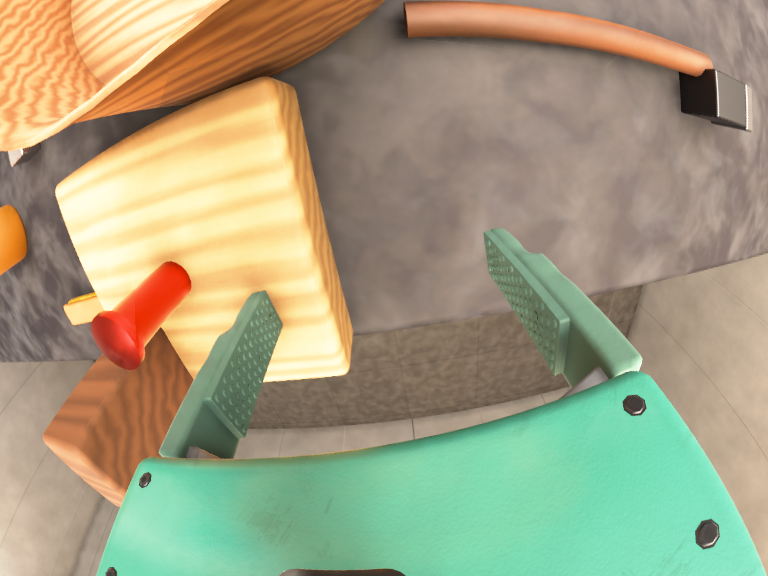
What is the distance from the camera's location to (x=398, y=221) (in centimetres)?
17.8

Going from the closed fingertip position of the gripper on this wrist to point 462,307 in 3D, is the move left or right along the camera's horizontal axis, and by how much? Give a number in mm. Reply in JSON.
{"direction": "right", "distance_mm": 56}

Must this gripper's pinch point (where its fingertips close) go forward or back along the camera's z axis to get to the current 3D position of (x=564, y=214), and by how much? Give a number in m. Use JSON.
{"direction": "forward", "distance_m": 0.029}

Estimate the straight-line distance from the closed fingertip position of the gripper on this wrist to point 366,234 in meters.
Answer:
0.045

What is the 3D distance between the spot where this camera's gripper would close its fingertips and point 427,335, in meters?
1.180

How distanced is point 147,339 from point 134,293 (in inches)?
0.84

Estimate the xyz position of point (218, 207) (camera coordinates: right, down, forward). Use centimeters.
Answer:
(-7.4, -3.6, 12.5)

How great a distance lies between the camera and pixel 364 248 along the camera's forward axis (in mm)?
186

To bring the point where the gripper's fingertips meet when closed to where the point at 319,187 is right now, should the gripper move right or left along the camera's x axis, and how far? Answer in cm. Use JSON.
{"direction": "left", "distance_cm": 3.2}

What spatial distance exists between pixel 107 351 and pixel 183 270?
5.8 centimetres

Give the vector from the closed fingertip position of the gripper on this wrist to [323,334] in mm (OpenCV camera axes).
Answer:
(-28, 27, 14)

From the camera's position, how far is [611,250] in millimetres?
188

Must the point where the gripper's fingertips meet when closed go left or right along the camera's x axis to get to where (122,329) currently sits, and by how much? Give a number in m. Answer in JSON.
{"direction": "left", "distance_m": 0.095}

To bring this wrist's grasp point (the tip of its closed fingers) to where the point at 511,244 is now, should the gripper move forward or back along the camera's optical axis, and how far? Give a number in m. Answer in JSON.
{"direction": "back", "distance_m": 0.029}

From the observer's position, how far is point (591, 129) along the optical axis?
147 mm

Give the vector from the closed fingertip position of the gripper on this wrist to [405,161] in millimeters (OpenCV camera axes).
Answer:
(15, -65, 15)

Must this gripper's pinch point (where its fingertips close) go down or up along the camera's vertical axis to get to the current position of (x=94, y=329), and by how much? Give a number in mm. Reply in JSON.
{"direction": "down", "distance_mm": 20}

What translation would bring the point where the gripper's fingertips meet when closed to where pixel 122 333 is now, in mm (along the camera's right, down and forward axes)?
(-96, 20, -55)

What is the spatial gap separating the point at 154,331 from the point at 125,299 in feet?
0.064

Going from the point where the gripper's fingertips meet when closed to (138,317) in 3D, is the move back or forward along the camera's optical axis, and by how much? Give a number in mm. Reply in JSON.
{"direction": "back", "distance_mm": 44}
